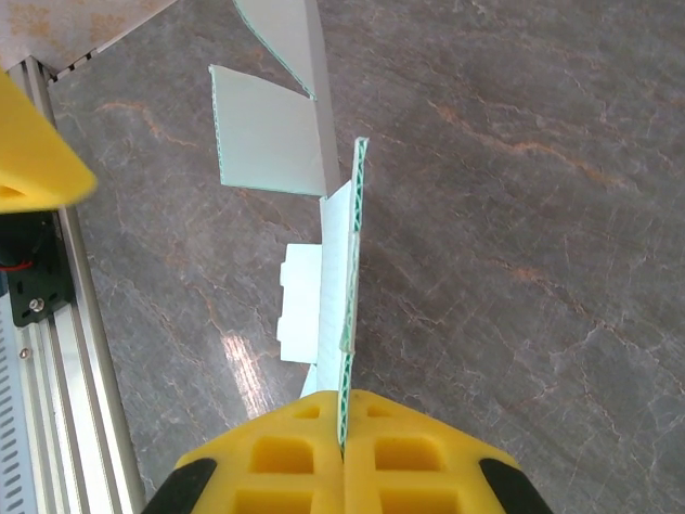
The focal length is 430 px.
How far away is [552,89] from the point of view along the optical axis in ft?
1.206

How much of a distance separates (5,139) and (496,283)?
0.307 m

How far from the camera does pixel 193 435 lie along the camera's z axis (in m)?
0.358

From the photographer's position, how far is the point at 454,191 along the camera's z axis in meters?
0.363

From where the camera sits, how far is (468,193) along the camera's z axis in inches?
14.12

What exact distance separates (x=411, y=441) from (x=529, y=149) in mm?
344

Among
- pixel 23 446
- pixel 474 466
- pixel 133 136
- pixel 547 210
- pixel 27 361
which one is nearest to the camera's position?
pixel 474 466

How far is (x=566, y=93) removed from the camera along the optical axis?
14.29 inches

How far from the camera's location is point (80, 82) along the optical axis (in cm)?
56.2

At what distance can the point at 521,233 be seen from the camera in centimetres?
33.5

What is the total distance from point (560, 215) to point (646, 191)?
0.209 feet

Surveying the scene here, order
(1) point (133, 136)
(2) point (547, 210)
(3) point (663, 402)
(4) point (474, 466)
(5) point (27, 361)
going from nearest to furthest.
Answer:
(4) point (474, 466)
(3) point (663, 402)
(2) point (547, 210)
(5) point (27, 361)
(1) point (133, 136)

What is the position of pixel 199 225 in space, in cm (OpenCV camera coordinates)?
(-14.4, -3.2, 42.8)

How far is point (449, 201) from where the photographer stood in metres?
0.362

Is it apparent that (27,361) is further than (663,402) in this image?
Yes

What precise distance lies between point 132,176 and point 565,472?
49.2cm

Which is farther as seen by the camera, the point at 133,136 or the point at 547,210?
the point at 133,136

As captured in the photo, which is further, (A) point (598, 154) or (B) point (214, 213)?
(B) point (214, 213)

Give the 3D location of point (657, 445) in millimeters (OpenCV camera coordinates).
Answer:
(202, 120, 269)

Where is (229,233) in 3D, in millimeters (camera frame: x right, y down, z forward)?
(-111, -23, 414)

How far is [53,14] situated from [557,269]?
70.7 centimetres

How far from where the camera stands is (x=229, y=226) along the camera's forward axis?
1.369 feet

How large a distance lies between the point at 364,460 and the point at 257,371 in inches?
12.30
